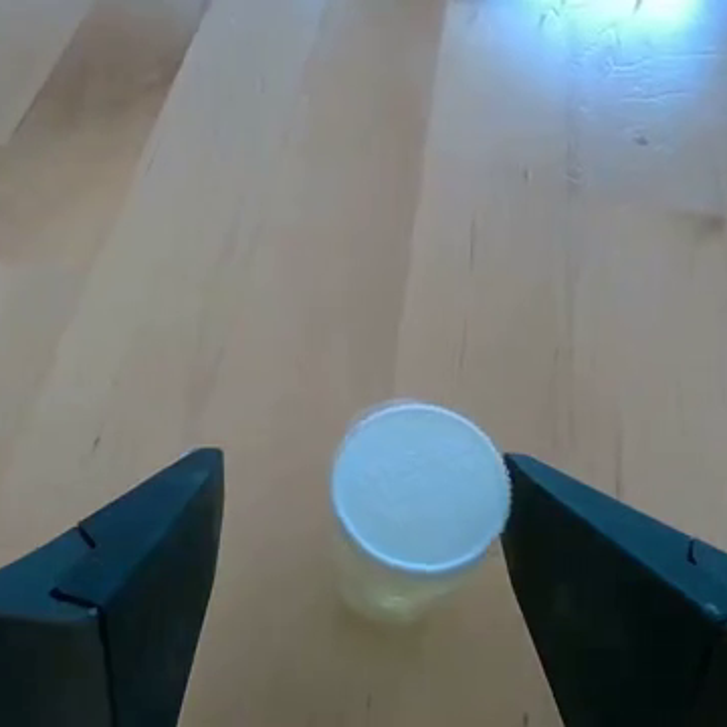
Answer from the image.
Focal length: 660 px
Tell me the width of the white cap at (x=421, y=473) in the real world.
Around 2.6 cm, I'd say.
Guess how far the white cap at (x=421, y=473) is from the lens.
About 9.7 cm from the camera.
